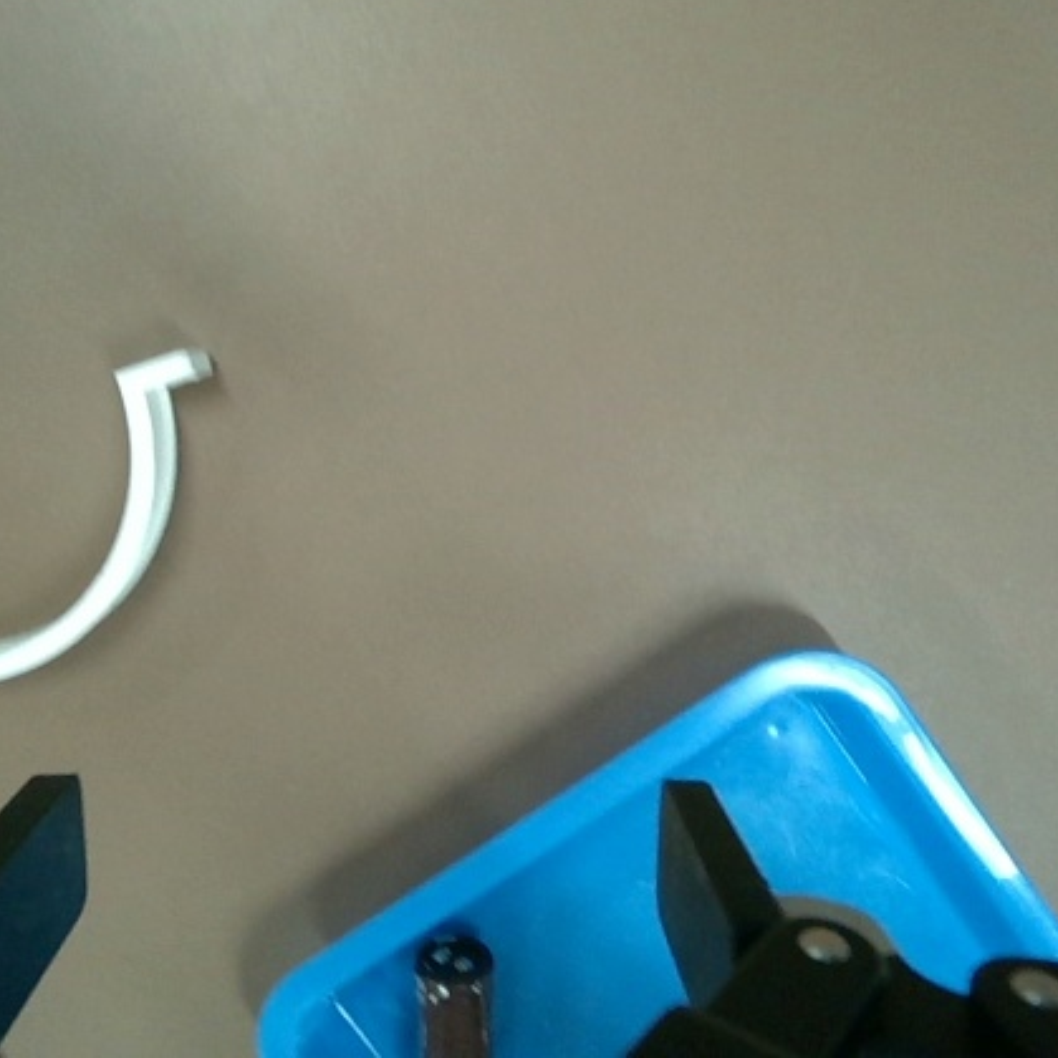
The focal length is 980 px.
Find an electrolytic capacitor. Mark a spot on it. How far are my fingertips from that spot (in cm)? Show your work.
Where the fingertips would meet: at (370, 832), depth ≈ 16.4 cm
Electrolytic capacitor: at (455, 968), depth ≈ 35.1 cm
Ahead = object depth - fingertip depth = 35.1 - 16.4 = 18.7 cm
Right of the fingertips ≈ 1.9 cm
Down from the fingertips ≈ 12.0 cm
Distance = √(ahead² + right² + down²) = √(18.7² + 1.9² + 12.0²) = 22.3 cm
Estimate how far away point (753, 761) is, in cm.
35.8
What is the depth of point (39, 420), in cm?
35.2
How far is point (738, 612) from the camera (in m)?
0.354
